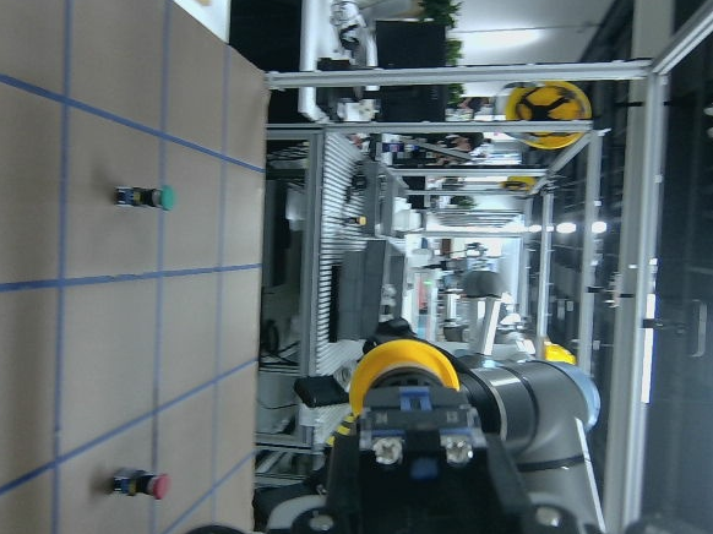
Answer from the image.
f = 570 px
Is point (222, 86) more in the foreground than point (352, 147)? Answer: Yes.
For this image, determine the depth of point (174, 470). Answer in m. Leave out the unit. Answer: 1.079
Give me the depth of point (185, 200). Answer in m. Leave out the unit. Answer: 1.076
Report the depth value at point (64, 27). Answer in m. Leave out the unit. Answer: 0.747
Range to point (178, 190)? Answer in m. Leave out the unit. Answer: 1.049
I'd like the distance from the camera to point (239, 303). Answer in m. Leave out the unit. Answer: 1.344
